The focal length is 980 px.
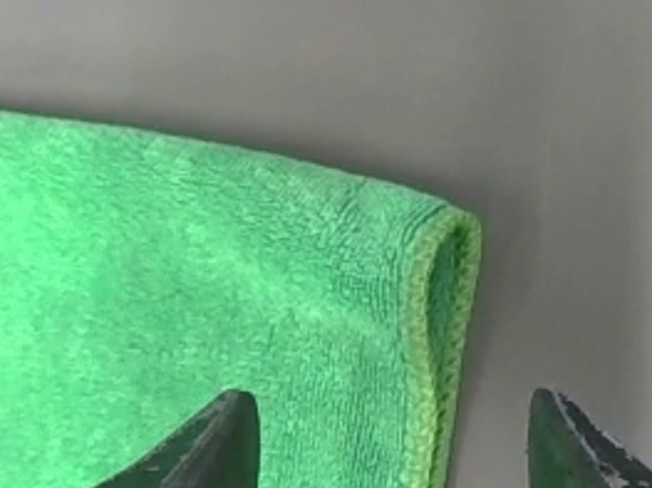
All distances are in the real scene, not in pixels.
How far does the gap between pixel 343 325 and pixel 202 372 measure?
0.032m

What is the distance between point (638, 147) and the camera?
17.5 centimetres

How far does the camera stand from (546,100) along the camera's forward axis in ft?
0.591

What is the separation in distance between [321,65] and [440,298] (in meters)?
0.052

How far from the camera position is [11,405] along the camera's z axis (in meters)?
0.214

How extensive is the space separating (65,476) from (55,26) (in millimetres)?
95

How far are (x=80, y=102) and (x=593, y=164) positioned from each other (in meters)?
0.106

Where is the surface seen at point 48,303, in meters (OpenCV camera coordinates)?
(-0.058, 0.013, 0.211)

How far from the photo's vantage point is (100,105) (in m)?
0.208

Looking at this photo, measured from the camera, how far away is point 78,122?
0.674ft

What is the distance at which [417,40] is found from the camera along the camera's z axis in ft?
0.614

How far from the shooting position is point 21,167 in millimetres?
210

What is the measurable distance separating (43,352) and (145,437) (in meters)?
0.029

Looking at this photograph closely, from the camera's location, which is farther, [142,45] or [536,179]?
[142,45]

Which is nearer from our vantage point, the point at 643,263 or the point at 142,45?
the point at 643,263

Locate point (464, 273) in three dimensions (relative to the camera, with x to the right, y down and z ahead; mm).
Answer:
(26, 6, 182)

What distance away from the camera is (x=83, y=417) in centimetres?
20.9

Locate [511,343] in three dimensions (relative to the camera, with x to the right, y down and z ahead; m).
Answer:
(0.036, 0.019, 0.183)

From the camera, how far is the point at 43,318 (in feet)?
0.694
